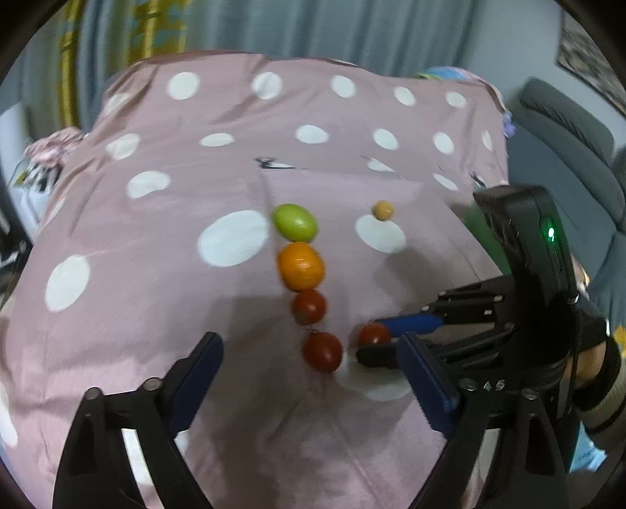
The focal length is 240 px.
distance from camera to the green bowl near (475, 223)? Approximately 29 cm.
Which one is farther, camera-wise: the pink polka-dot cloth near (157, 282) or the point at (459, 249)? The point at (459, 249) is the more distant one.
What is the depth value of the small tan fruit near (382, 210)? About 31 cm from the camera.
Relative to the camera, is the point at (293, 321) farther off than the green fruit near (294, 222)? No.
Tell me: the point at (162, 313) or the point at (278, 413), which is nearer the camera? Going with the point at (278, 413).
